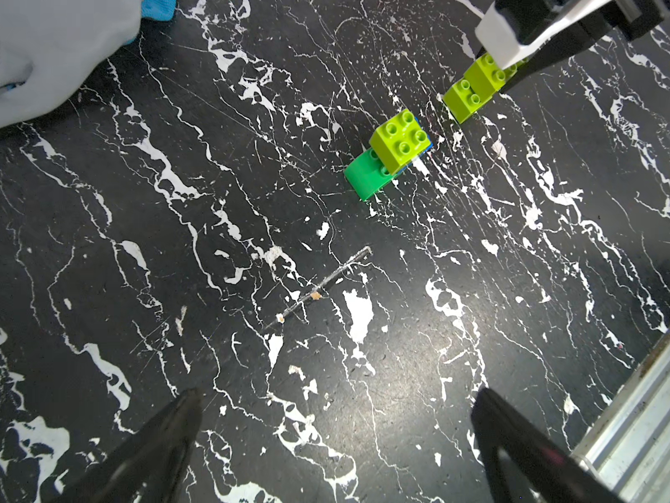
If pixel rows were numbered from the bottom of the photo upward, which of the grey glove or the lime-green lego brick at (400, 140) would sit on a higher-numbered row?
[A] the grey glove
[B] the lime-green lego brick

[A] the grey glove

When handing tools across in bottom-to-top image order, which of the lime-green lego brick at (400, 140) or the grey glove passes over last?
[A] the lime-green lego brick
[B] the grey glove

[B] the grey glove

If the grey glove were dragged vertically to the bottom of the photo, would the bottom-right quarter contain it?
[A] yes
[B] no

[B] no

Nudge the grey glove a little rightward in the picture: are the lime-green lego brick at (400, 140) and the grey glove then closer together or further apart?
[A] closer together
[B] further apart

[A] closer together

